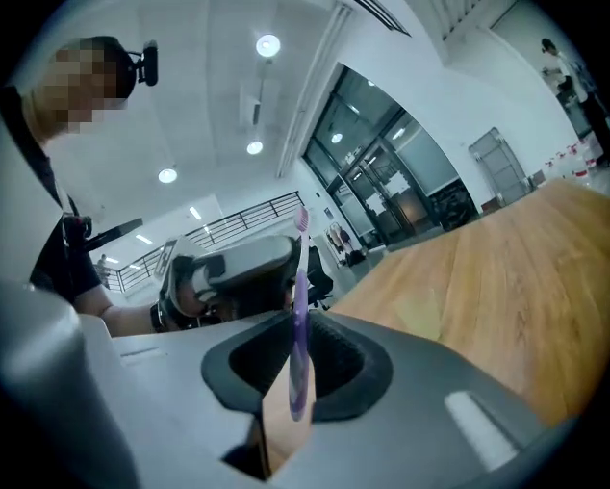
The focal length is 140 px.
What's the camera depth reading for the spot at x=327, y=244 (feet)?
15.3 ft.
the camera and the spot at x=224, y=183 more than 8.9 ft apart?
Yes.
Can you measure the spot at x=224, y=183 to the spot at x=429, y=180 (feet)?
18.6 ft.
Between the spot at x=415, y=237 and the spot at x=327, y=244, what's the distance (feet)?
8.4 ft.
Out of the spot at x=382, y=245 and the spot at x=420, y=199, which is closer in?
The spot at x=420, y=199.
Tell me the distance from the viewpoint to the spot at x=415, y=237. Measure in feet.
9.0 ft.
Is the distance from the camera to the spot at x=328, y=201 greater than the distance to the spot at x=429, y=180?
Yes.
